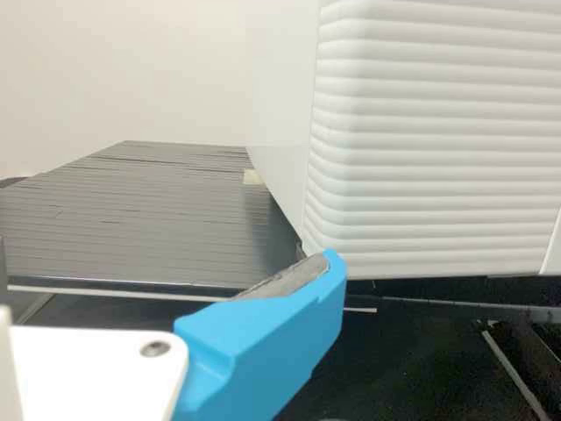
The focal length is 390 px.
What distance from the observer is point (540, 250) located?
0.689 ft

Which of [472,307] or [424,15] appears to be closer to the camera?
[424,15]

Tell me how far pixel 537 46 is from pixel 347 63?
8.2cm

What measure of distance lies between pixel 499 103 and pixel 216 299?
20.6 centimetres

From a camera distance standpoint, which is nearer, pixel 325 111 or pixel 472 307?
pixel 325 111

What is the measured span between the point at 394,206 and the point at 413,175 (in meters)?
0.017

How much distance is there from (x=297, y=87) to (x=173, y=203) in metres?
0.262

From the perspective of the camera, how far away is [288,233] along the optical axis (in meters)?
0.379

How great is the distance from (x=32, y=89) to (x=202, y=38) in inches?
17.46

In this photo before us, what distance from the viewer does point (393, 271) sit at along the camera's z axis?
0.669 feet

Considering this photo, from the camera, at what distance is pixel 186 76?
0.947 meters

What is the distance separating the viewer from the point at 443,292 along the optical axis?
27.6cm

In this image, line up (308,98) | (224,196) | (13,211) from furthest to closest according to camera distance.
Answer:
(224,196), (13,211), (308,98)

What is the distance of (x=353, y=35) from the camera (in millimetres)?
165

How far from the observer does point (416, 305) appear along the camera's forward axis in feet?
0.884

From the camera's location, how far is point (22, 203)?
431 millimetres

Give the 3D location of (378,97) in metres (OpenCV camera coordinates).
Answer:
(0.043, -0.049, 0.172)

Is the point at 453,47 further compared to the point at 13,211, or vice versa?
the point at 13,211

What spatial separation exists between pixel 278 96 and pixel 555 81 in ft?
0.602

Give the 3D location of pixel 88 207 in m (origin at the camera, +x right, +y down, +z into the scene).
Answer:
(-0.207, -0.003, 0.430)

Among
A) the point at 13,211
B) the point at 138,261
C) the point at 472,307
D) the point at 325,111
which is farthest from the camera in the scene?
the point at 13,211

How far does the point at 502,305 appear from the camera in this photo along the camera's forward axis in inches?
10.46

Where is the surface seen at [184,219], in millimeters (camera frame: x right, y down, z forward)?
(-98, 10, 404)
